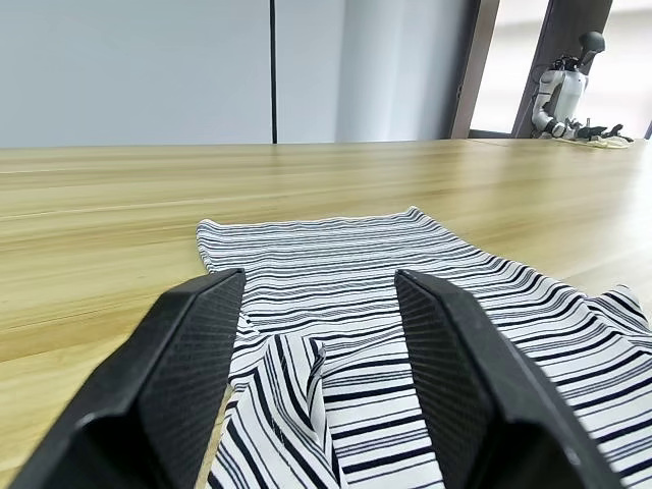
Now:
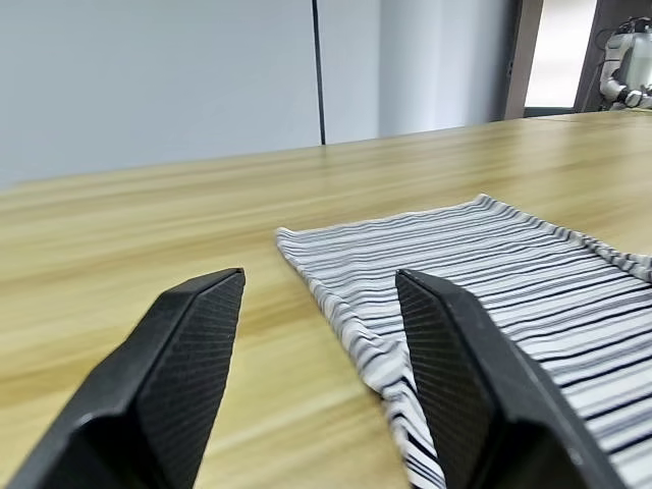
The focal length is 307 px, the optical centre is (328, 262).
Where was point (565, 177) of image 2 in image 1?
[487, 195]
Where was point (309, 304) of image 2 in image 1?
hidden
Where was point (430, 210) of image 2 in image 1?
[361, 217]
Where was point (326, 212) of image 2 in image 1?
[257, 210]
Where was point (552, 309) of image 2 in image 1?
hidden
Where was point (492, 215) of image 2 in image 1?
[416, 227]
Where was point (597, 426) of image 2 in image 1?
hidden
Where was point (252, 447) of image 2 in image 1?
hidden
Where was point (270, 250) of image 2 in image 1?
[187, 243]
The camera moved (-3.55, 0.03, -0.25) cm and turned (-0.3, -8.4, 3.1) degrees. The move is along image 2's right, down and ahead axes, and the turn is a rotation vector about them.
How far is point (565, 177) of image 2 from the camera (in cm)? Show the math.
Same point in image 1: (487, 195)
Lens distortion: small
Without the rotation = (487, 195) rotated by (0.3, 8.4, -3.1) degrees = (545, 176)
Shift in x = 545 - 565 = -20 px
Pixels from centre = 545 - 328 = 217 px
Depth = (focal length · move right - pixels from centre · move ahead) / shift = (307 · (-3.55) - 217 · (-0.25)) / (-20) = (-1089.85 - (-54.25)) / (-20) = -1035.6 / (-20) = 51.8 cm
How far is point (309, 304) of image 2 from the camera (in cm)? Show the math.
Same point in image 1: hidden, so can't triangulate
Depth by eye ≈ 25.6 cm
